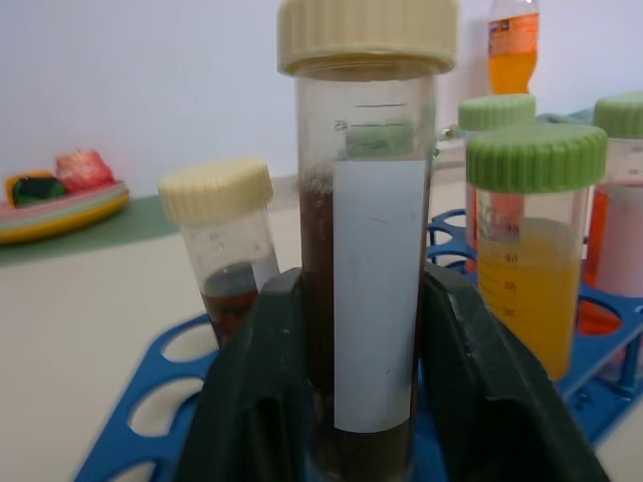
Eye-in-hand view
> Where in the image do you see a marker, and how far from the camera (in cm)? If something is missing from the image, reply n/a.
n/a
